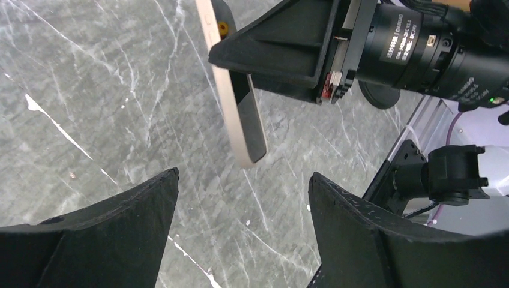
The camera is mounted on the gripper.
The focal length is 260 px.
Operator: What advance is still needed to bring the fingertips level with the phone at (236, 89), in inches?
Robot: 2.9
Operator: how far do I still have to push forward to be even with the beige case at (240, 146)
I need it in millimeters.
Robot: 40
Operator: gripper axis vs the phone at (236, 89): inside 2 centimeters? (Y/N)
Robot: Y
